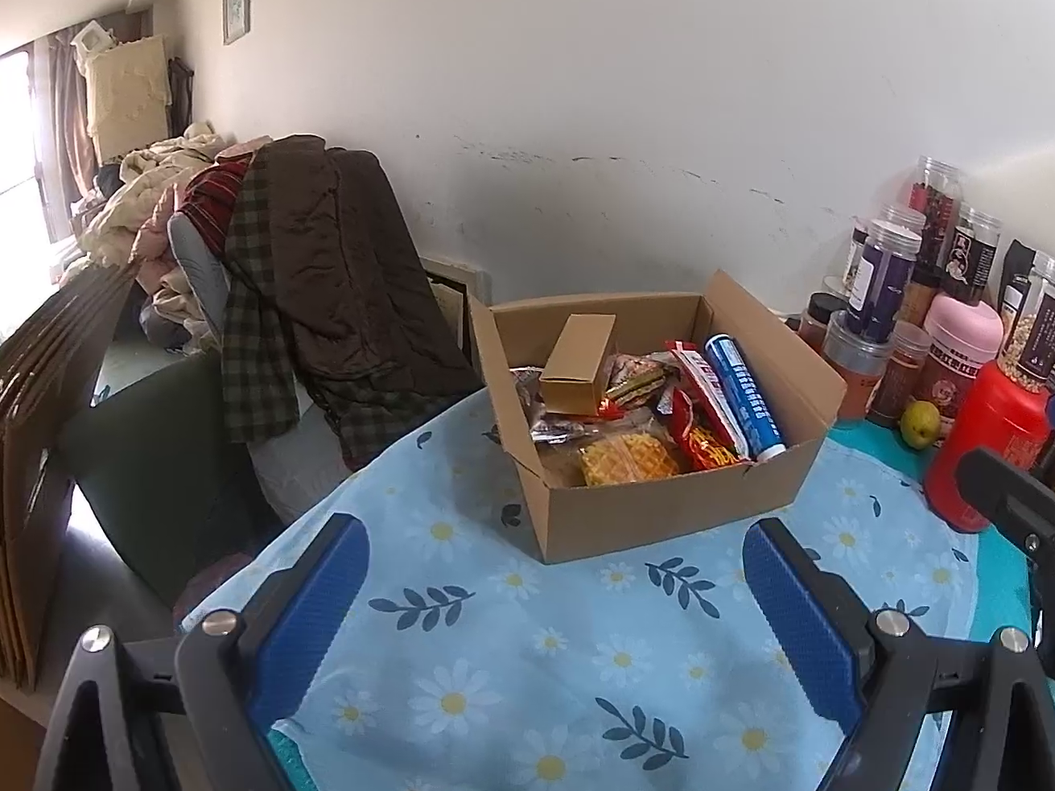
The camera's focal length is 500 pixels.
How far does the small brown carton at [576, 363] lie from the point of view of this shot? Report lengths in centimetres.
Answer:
It's roughly 40.1 centimetres from the lens.
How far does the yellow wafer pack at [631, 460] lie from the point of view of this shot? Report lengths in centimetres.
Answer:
It's roughly 38.9 centimetres from the lens.
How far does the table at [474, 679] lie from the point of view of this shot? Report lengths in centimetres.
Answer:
It's roughly 26.7 centimetres from the lens.
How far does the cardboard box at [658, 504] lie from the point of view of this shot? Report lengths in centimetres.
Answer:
It's roughly 32.8 centimetres from the lens.
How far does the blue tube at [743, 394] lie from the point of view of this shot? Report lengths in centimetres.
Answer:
It's roughly 43.3 centimetres from the lens.
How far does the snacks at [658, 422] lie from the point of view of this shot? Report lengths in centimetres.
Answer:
It's roughly 45.4 centimetres from the lens.
